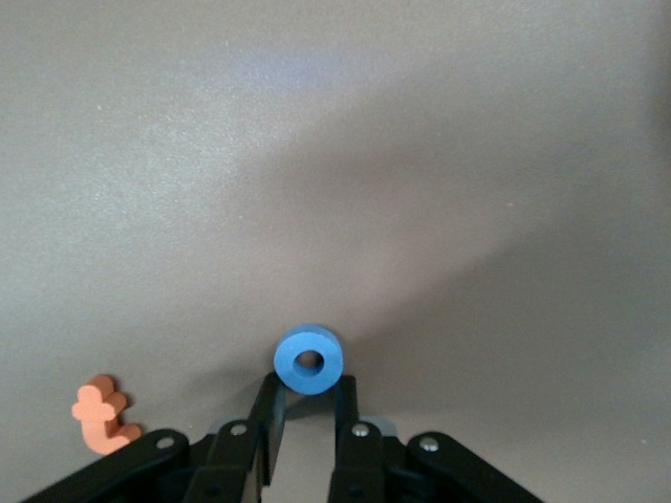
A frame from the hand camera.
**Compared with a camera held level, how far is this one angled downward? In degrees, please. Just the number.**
78

